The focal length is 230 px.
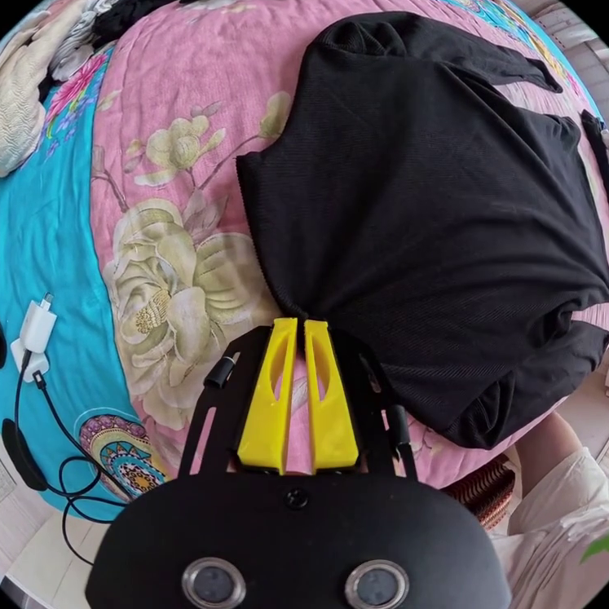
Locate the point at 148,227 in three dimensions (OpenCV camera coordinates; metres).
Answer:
(-0.125, -0.063, 0.154)

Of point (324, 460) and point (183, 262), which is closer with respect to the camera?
point (324, 460)

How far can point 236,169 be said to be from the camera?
0.498 ft

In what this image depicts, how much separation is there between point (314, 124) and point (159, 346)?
21.1 centimetres

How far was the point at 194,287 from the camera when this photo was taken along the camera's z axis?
163mm

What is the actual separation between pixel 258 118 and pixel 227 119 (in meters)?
0.026

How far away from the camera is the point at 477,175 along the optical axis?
0.158 meters

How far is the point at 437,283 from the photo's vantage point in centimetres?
16.3

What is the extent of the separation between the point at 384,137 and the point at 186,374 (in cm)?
24.4

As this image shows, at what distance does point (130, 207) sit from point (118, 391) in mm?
163

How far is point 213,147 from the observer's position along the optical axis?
14.8 centimetres

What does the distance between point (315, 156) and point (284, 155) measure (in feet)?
0.077

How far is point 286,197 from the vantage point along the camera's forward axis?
155mm

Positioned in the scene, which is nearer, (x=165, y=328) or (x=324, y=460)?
(x=324, y=460)

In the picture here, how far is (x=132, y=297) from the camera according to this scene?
0.159m

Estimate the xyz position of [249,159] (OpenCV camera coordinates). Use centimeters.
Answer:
(-3.9, -10.4, 14.3)

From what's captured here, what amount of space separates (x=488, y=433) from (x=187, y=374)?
0.308 metres

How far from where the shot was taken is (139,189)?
0.482 feet

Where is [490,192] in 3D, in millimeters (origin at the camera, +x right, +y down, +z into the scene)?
(176, -109, 160)

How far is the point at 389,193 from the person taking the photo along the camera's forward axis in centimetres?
15.5
